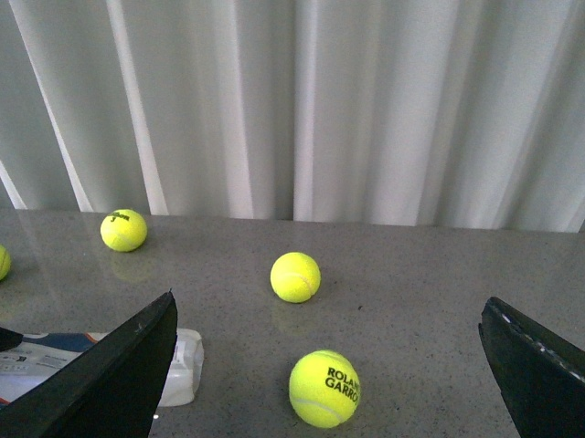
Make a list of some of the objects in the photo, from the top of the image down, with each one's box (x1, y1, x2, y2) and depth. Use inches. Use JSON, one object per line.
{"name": "yellow tennis ball", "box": [101, 209, 147, 252], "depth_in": 22.6}
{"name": "yellow tennis ball", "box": [0, 245, 11, 280], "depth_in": 21.0}
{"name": "yellow tennis ball", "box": [271, 252, 321, 303], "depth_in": 18.5}
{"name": "yellow tennis ball", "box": [289, 350, 361, 428], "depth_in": 12.4}

